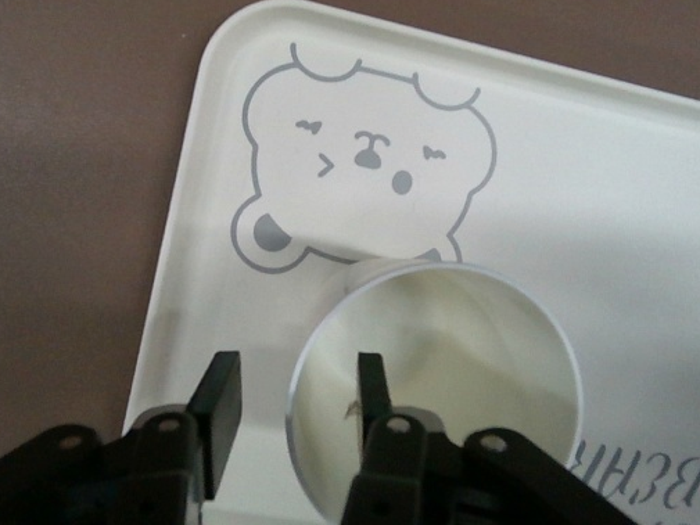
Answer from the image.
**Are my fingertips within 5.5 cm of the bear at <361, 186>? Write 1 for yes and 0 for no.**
0

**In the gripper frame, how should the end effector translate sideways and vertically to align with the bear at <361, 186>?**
right by 2.3 cm, up by 6.2 cm

